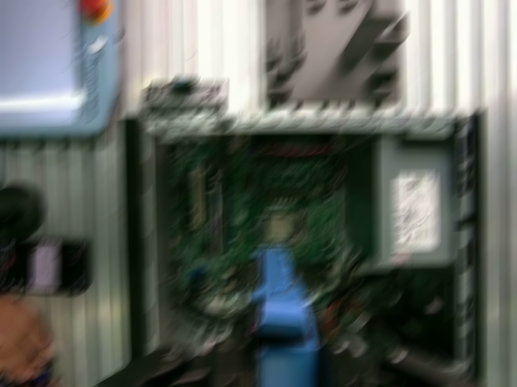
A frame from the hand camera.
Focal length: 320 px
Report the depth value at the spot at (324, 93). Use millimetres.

~476 millimeters

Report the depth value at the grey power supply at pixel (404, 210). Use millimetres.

~328 millimeters

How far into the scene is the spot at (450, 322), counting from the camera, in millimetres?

~340 millimeters

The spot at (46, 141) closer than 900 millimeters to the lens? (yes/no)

yes

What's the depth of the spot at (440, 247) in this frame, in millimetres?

~328 millimeters

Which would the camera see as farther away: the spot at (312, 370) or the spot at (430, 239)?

the spot at (430, 239)

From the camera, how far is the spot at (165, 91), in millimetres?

~355 millimeters

